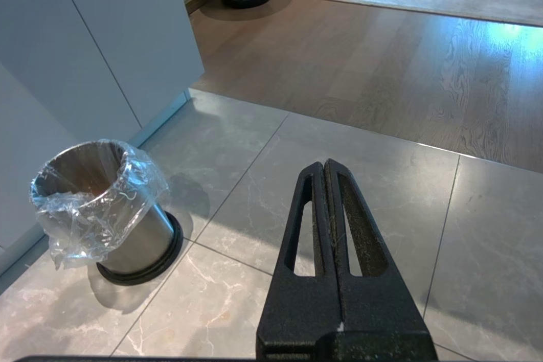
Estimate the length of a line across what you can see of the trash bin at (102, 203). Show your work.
Actual size ≈ 34.0 cm
Edges: (82, 144), (130, 284)
Size in pixels = √((130 − 82)² + (284 − 144)²) = 148 px
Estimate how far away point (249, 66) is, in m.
1.372
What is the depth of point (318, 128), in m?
1.104
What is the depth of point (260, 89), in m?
1.263
